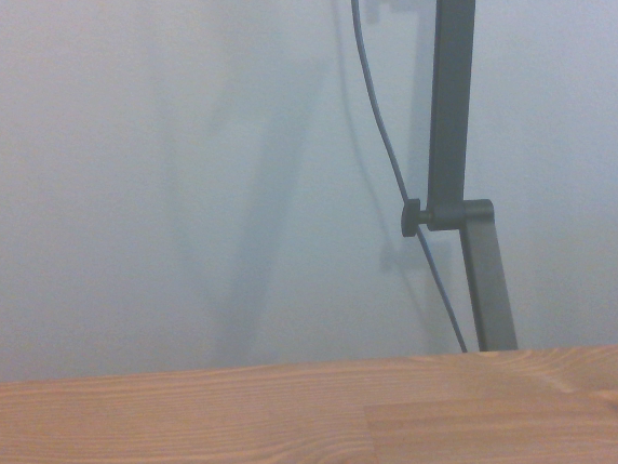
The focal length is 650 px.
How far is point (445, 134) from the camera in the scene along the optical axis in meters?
0.544

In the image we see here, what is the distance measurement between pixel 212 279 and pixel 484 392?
395mm

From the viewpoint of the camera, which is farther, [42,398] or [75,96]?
[75,96]

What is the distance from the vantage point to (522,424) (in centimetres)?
39.5

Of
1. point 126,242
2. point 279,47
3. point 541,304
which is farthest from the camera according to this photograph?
point 541,304

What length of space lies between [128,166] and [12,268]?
18.1cm

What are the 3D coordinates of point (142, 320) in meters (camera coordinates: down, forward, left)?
(0.103, 0.760, 0.194)

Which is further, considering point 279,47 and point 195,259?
point 195,259

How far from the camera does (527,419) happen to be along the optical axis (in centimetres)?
39.8

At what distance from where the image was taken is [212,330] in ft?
2.550

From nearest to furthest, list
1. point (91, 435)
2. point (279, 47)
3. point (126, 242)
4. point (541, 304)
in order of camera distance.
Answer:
point (91, 435), point (279, 47), point (126, 242), point (541, 304)

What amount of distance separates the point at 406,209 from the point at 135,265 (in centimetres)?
32.6

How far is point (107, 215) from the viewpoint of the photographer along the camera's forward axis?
2.266ft

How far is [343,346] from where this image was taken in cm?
80.6

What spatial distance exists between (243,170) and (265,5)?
0.541 feet

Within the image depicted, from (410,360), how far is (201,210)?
1.099ft

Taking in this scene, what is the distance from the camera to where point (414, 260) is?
754 mm

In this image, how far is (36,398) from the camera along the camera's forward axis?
40.3cm

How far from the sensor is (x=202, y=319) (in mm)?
768

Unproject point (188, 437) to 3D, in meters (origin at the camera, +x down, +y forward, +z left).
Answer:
(0.119, 0.380, 0.070)

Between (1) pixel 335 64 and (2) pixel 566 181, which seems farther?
(2) pixel 566 181

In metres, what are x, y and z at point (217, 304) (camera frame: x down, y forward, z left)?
(0.084, 0.759, 0.106)

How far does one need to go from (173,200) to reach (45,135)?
0.138m
